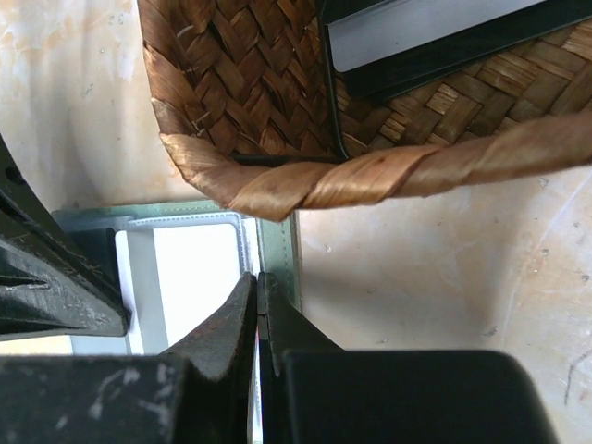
Is the surface at (392, 184) nearer than 8 cm to the camera or not? Answer: Yes.
Is the surface at (483, 73) nearer than 5.7 cm to the camera or not? Answer: No.
Is the surface at (555, 174) nearer than 7 cm to the camera or not? Answer: No.
Is the surface at (177, 155) nearer than 10 cm to the camera or not? Answer: Yes.
Is the surface at (515, 116) nearer than 8 cm to the camera or not? Answer: No.
Is the surface at (282, 40) nearer than 5 cm to the camera or not? Answer: No.
